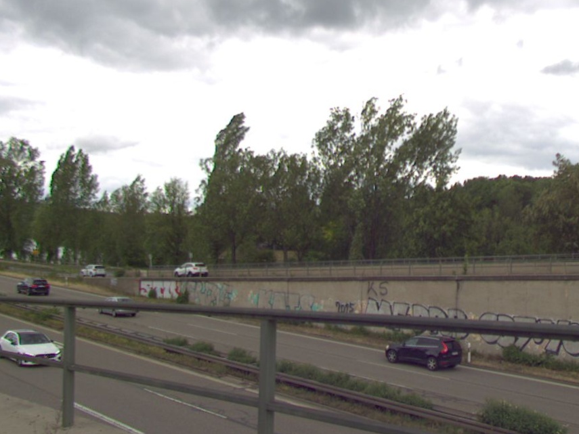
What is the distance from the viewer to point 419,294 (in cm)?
4197

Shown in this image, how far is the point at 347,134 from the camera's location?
66.4m

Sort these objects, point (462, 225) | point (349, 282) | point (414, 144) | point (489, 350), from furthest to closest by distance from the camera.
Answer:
point (414, 144) > point (462, 225) > point (349, 282) > point (489, 350)

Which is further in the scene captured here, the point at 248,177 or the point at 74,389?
the point at 248,177

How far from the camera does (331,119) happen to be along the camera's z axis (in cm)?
6775

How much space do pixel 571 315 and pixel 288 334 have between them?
20665 mm

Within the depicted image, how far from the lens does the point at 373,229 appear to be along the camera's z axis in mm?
67130

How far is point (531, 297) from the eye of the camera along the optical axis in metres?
35.9

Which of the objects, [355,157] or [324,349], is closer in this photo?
[324,349]

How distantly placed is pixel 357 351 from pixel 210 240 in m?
39.8

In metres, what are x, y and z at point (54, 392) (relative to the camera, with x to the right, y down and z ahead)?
(-9.54, 7.01, 28.94)

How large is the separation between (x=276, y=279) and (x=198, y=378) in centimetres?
2178

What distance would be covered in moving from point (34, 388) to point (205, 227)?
146ft

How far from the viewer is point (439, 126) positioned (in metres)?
67.0

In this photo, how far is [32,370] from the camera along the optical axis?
110ft

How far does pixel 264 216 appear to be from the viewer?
208 ft

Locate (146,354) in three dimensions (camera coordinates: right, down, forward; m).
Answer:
(-7.54, 7.17, 37.18)

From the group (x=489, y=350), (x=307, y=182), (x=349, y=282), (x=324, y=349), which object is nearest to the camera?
(x=489, y=350)

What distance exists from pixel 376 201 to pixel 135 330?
24746 mm

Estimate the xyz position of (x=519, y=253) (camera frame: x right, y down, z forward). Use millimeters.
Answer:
(20087, 3080, 57055)

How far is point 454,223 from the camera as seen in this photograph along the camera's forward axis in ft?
171

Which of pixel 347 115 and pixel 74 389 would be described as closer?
pixel 74 389

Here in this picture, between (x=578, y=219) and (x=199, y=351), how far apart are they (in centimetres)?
2532
